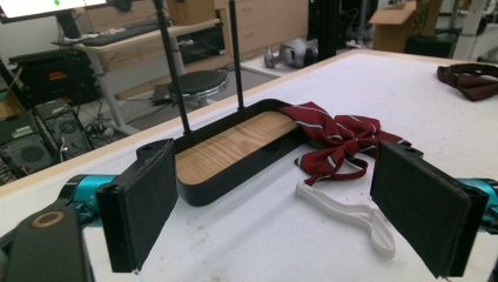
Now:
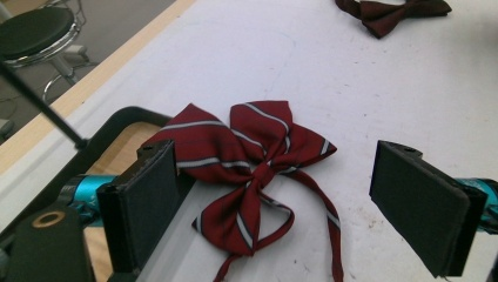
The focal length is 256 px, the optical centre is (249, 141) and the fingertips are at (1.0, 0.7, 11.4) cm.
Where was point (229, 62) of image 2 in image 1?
[340, 97]
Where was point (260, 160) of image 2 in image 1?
[350, 137]
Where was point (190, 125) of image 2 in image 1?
[309, 109]
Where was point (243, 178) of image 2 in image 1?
[337, 142]
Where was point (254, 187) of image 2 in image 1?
[343, 148]
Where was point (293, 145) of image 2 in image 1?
[376, 138]
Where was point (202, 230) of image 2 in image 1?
[301, 164]
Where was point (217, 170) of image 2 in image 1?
[321, 133]
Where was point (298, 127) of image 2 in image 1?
[384, 132]
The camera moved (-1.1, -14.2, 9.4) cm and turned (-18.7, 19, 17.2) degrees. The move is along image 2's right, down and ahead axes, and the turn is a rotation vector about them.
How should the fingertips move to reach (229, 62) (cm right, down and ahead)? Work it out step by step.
In image 1: (340, 97)
Lens distortion: small
With the camera's turn undone = (340, 97) rotated by (18.7, -19, -17.2) degrees = (226, -7)
Parallax in y = -7 - 62 = -69 px
Pixels from centre = -7 - 141 = -148 px
Depth = (focal length × move down - pixels from centre × move ahead) / parallax = (256 × (-14.2) - (-148) × 9.4) / (-69) = (-3635.2 - (-1391.2)) / (-69) = -2244 / (-69) = 32.5 cm
Right of the camera = (x - centre x) × depth / focal length = (229 - 249) × 32.5 / 256 = -2.5 cm
Down from the camera = (y - centre y) × depth / focal length = (62 - 141) × 32.5 / 256 = -10.0 cm
From the fingertips = (right, down, depth) - fingertips = (-2.5, -10.0, 32.5) - (1.0, 0.7, 11.4) = (-3.5, -10.7, 21.1) cm
If I closed now, would that point be between the fingertips? no
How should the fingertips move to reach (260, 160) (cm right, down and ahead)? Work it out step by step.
In image 1: (350, 137)
Lens distortion: small
With the camera's turn undone = (350, 137) rotated by (18.7, -19, -17.2) degrees = (246, 36)
Parallax in y = 36 - 160 = -124 px
Pixels from centre = 36 - 141 = -105 px
Depth = (focal length × move down - pixels from centre × move ahead) / parallax = (256 × (-14.2) - (-105) × 9.4) / (-124) = (-3635.2 - (-987)) / (-124) = -2648.2 / (-124) = 21.4 cm
Right of the camera = (x - centre x) × depth / focal length = (260 - 249) × 21.4 / 256 = 0.9 cm
Down from the camera = (y - centre y) × depth / focal length = (160 - 141) × 21.4 / 256 = 1.6 cm
From the fingertips = (right, down, depth) - fingertips = (0.9, 1.6, 21.4) - (1.0, 0.7, 11.4) = (-0.1, 0.9, 10.0) cm
If I closed now, would that point be between the fingertips? no
